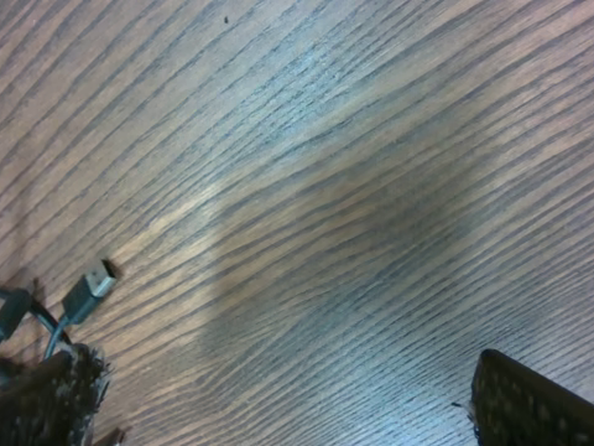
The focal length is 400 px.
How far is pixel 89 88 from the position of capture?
17.5 centimetres

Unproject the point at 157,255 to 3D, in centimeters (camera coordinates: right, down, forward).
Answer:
(-6.4, 1.5, 18.4)

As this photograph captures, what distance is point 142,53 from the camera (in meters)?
0.17

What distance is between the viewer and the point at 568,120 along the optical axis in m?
0.16

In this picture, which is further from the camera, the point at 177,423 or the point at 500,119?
the point at 177,423

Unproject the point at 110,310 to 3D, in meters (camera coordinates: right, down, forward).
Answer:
(-0.090, 0.042, 0.192)

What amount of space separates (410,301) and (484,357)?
0.274 feet

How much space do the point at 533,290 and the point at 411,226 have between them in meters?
0.06

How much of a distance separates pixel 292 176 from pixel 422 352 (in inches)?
3.81

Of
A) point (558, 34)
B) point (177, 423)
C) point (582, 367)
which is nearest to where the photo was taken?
point (558, 34)

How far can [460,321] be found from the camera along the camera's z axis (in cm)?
17.5

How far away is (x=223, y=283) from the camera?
18.3 cm

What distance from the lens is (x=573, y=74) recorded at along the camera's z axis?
154 mm

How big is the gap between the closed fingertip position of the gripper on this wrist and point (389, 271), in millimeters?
90

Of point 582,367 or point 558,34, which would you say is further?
point 582,367

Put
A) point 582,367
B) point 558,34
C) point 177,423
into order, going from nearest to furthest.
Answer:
point 558,34 < point 582,367 < point 177,423

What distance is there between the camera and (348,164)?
16.8cm

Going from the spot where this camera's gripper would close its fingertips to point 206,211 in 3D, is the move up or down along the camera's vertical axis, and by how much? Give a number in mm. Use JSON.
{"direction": "up", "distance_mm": 40}

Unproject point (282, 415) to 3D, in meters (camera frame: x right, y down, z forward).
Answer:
(-0.007, 0.092, 0.191)

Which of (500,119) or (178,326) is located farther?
(178,326)

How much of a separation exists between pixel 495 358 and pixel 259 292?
11.2 cm

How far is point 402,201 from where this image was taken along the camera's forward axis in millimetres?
169

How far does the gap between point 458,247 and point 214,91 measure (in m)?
0.12

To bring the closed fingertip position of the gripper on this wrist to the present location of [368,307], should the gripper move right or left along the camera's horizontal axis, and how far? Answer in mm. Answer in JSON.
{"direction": "right", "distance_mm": 33}

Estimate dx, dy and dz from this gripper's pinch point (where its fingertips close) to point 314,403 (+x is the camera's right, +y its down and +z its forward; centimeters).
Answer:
(1.0, 5.0, 9.4)

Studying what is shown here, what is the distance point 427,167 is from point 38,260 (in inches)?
7.28

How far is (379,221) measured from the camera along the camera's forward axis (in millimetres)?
171
